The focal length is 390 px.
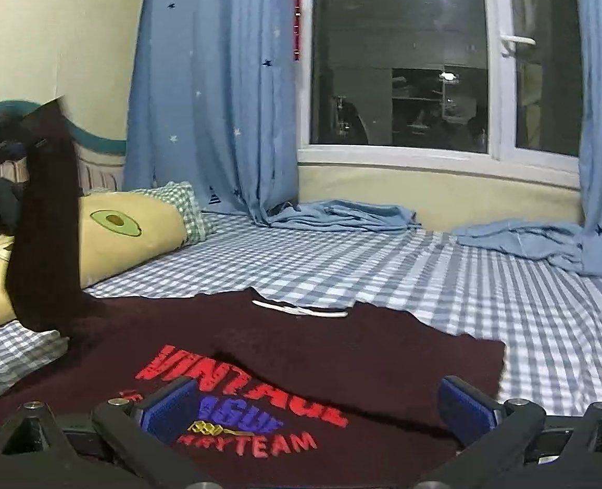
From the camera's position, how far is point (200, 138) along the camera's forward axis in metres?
1.65

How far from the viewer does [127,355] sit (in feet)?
1.58

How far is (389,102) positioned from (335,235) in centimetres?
64.9

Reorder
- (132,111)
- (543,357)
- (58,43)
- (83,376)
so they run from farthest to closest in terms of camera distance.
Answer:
1. (132,111)
2. (58,43)
3. (543,357)
4. (83,376)

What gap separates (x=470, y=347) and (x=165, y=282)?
634 millimetres

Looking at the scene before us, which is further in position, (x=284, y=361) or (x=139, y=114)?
(x=139, y=114)

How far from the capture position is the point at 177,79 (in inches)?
63.82

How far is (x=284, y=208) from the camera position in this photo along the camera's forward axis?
1.51 metres

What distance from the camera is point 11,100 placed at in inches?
45.58

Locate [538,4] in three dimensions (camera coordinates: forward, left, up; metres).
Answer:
(1.100, -0.898, 0.978)

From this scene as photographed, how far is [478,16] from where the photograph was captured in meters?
1.25

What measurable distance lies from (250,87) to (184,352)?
1144 mm

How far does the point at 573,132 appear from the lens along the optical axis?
116.0 cm

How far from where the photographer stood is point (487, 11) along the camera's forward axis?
1.22 metres

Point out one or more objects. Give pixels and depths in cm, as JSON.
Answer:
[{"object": "sweater", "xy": [262, 370], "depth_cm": 46.2}]

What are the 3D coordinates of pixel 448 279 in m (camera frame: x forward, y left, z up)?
(0.830, -0.331, -0.073)

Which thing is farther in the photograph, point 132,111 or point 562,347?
point 132,111

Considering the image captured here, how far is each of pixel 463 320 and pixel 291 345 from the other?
30.1cm
